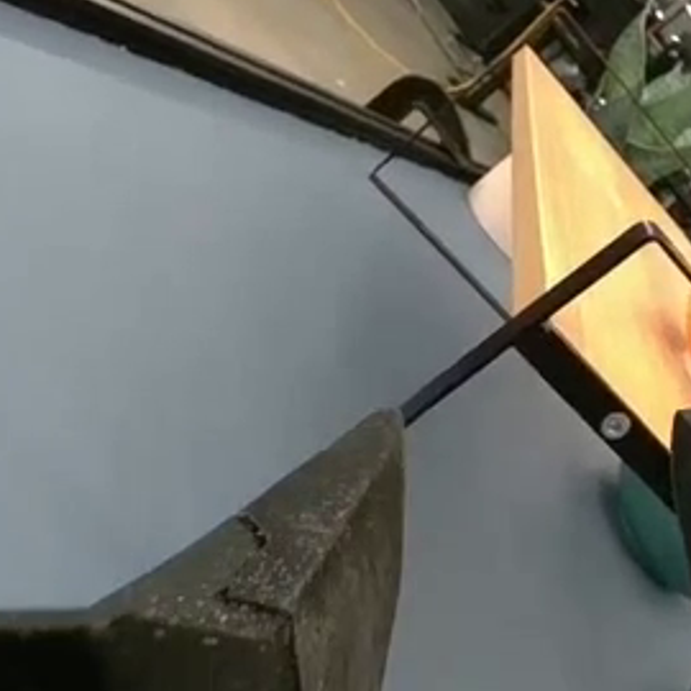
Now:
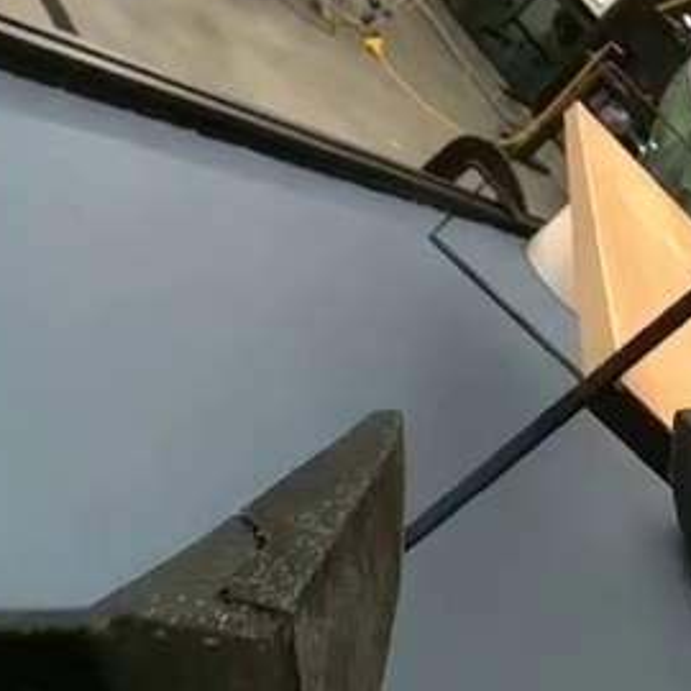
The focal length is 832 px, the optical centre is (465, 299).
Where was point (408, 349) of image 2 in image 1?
[342, 287]
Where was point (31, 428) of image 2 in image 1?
out of view
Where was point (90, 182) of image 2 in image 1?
[12, 94]
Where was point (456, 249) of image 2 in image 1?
[396, 190]
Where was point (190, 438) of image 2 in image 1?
[111, 365]
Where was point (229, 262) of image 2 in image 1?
[159, 187]
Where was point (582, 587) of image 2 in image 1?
[503, 529]
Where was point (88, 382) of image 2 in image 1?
[2, 301]
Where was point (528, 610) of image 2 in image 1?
[449, 549]
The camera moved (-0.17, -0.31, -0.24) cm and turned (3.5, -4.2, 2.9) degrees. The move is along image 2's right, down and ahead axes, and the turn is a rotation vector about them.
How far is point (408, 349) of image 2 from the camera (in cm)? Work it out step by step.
In image 1: (342, 287)
Lens distortion: small
Without the rotation = (342, 287) rotated by (-3.5, 4.2, -2.9) degrees = (404, 342)
Parallax in y = 342 - 349 = -7 px, too small to triangulate
Depth by eye ≈ 44.1 cm
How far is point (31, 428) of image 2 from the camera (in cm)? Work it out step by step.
In image 1: out of view, so can't triangulate
Depth by eye ≈ 23.3 cm
